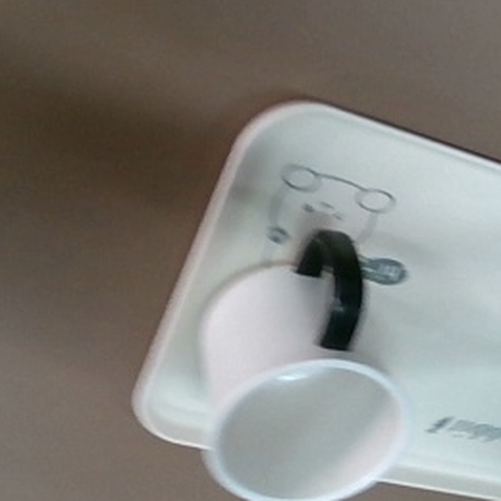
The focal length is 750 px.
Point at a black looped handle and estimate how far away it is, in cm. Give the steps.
Location: (330, 251)
Opposite edges: (318, 232), (350, 339)
Span in pixels = √((350 − 318)² + (339 − 232)²) = 112 px
Actual span ≈ 5.2 cm
Distance from the camera = focal length × actual span / span in pixels = 750 × 5.2 / 112 = 34.8 cm
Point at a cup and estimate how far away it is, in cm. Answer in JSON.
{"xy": [266, 367], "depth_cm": 32.5}
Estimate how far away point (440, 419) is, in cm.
46.6
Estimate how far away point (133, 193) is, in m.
0.36
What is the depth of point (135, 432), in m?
0.45
